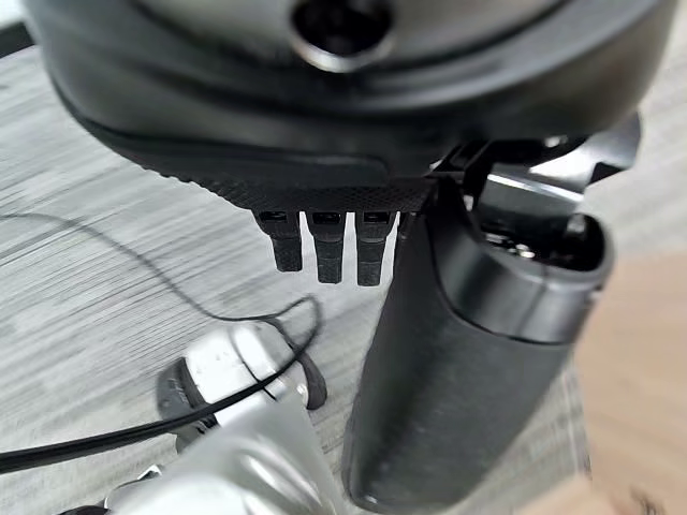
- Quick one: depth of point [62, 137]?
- 0.58 metres
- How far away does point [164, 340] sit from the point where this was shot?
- 0.59 metres
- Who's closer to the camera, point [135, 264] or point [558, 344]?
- Point [558, 344]
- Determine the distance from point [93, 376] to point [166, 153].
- 0.71 metres
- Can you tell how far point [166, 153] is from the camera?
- 0.06 metres
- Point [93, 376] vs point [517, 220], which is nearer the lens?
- Point [517, 220]
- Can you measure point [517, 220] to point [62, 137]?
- 0.80 metres
